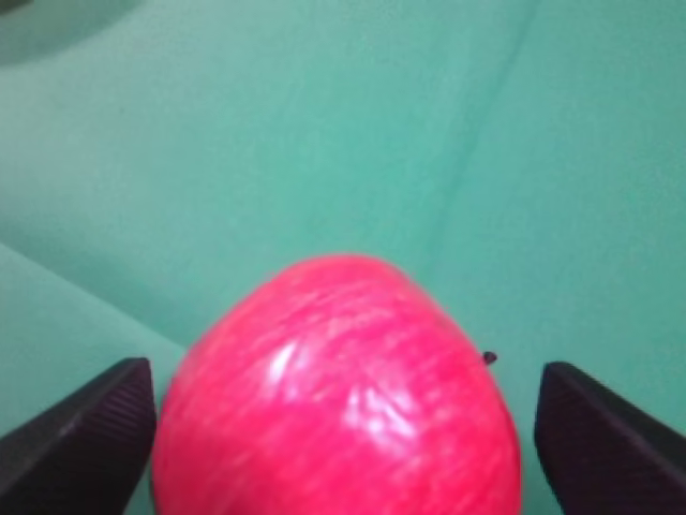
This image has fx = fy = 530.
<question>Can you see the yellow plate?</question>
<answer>no</answer>
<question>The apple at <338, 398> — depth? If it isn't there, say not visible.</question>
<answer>8.6 centimetres</answer>
